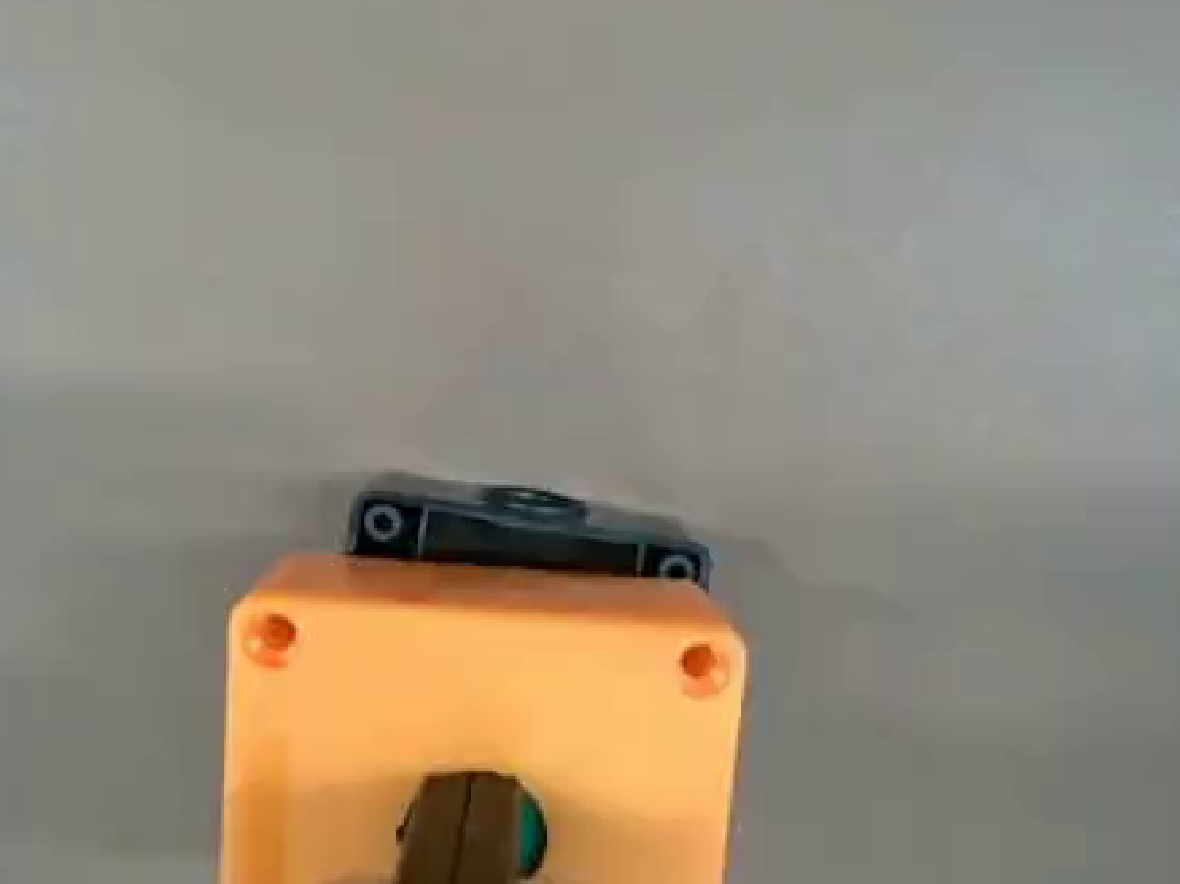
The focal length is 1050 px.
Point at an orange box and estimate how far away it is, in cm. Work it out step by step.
Pixel: (378, 675)
Endpoints: (228, 747), (734, 767)
Size in pixels = √((734 − 228)² + (767 − 747)²) = 506 px
Actual size ≈ 7.9 cm
Depth = focal length × actual size ÷ size in pixels = 1050 × 7.9 ÷ 506 = 16.4 cm
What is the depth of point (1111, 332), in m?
0.231
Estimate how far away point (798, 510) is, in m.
0.234
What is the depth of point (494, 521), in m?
0.201
